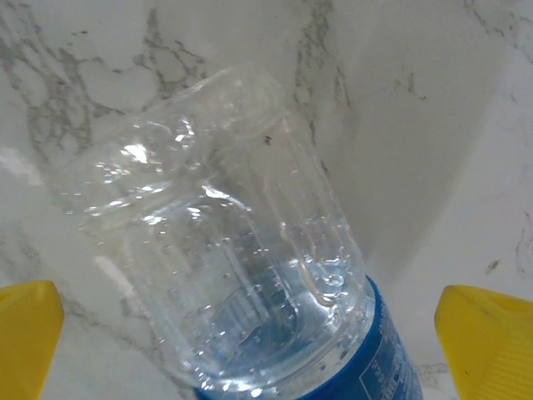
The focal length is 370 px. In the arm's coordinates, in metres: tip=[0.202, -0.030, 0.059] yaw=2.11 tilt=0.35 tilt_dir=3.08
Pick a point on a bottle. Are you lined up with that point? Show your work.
Bottle: at (227, 263)
Spot straight below the gripper: (222, 235)
Offset right in the picture ≈ 0.001 m
Offset up in the picture ≈ -0.011 m
Picture right, in the arm's axes = (cos(yaw), sin(yaw)) = (cos(2.11), sin(2.11)) = (-0.513, 0.858)
Picture up, in the arm's axes = (-sin(yaw), cos(yaw)) = (-0.858, -0.513)
Move = offset right × picture right + offset up × picture up = 0.001 × (-0.513, 0.858) + (-0.011) × (-0.858, -0.513) = (0.009, 0.007) m
Goal = tip + move = (0.202, -0.030) + (0.009, 0.007) = (0.211, -0.023) m
Length of the move = √(0.009² + 0.007²) = 0.011 m
Lined up (within 0.02 m)? 0.011 < 0.02, so yes
